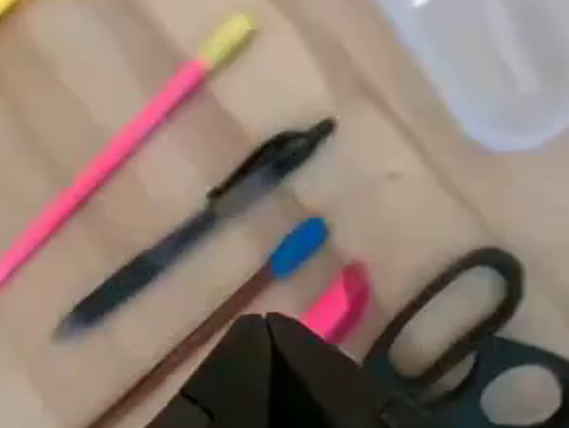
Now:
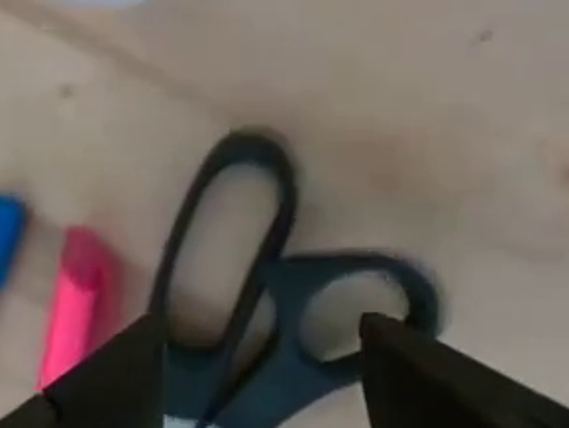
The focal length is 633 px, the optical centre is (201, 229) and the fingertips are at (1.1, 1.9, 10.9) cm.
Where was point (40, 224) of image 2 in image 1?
[329, 249]
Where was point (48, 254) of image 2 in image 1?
[323, 269]
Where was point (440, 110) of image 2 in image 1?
out of view
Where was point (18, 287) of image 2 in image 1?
[290, 282]
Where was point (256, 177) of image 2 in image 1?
[493, 282]
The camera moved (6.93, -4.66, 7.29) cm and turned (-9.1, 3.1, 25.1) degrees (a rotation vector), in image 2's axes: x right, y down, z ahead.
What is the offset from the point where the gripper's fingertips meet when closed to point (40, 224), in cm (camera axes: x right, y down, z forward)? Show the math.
Match in image 1: (329, 249)
Lens distortion: small
Corrected for the turn = (329, 249) rotated by (9.1, -3.1, -25.1) degrees = (271, 102)
Shift in x = 271 − 40 = 231 px
Pixels from centre = 271 − 201 = 70 px
Depth = (focal length × move right − pixels from centre × move ahead) / shift = (633 × 6.93 − 70 × 7.29) / 231 = (4386.69 − 510.3) / 231 = 3876.39 / 231 = 16.8 cm
Right of the camera = (x − centre x) × depth / focal length = (40 − 201) × 16.8 / 633 = -4.3 cm
Down from the camera = (y − centre y) × depth / focal length = (224 − 229) × 16.8 / 633 = -0.1 cm
From the fingertips = (right, down, depth) − fingertips = (-4.3, -0.1, 16.8) − (1.1, 1.9, 10.9) = (-5.4, -2.0, 5.9) cm
Between the fingers? no
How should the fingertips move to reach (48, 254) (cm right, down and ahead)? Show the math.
Match in image 1: (323, 269)
Lens distortion: small
Corrected for the turn = (323, 269) rotated by (9.1, -3.1, -25.1) degrees = (273, 123)
Shift in x = 273 − 48 = 225 px
Pixels from centre = 273 − 201 = 72 px
Depth = (focal length × move right − pixels from centre × move ahead) / shift = (633 × 6.93 − 72 × 7.29) / 225 = (4386.69 − 524.88) / 225 = 3861.81 / 225 = 17.2 cm
Right of the camera = (x − centre x) × depth / focal length = (48 − 201) × 17.2 / 633 = -4.2 cm
Down from the camera = (y − centre y) × depth / focal length = (254 − 229) × 17.2 / 633 = 0.7 cm
From the fingertips = (right, down, depth) − fingertips = (-4.2, 0.7, 17.2) − (1.1, 1.9, 10.9) = (-5.3, -1.2, 6.3) cm
Between the fingers? no
